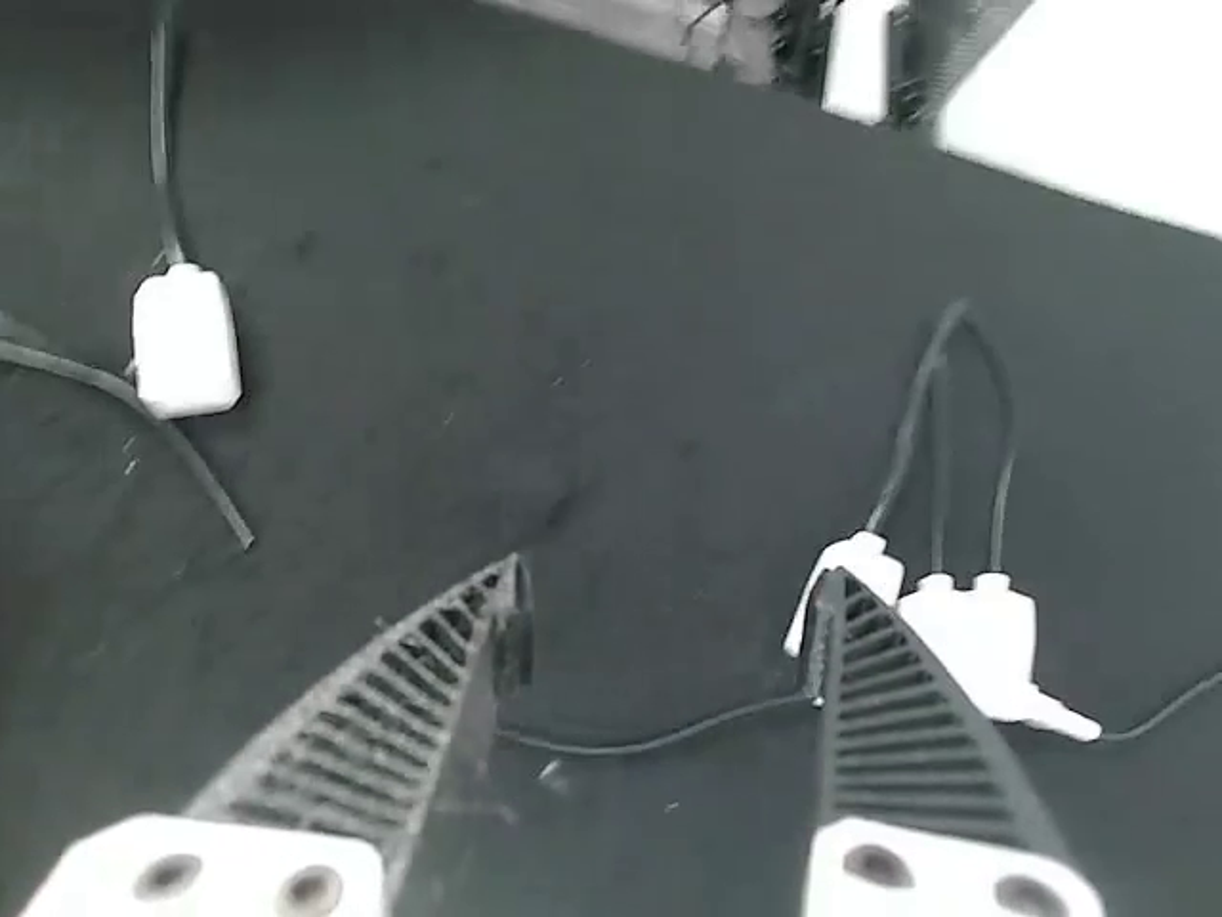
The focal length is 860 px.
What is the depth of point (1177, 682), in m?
0.38
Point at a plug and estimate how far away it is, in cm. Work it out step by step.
Location: (184, 342)
Edges: (175, 263), (191, 415)
Apparent size = √((191 - 175)² + (415 - 263)²) = 153 px
Actual size ≈ 5.8 cm
Distance from the camera = focal length × actual size / apparent size = 860 × 5.8 / 153 = 32.6 cm
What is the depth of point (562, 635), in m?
0.33
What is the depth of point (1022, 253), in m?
0.41
